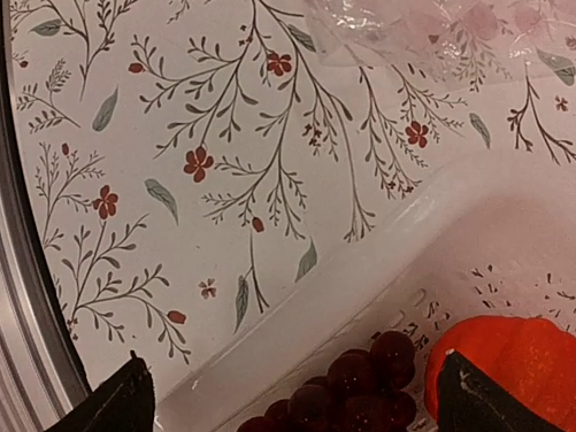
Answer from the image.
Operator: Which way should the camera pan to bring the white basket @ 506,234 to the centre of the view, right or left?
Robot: Right.
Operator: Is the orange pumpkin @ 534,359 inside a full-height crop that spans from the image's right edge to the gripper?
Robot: Yes.
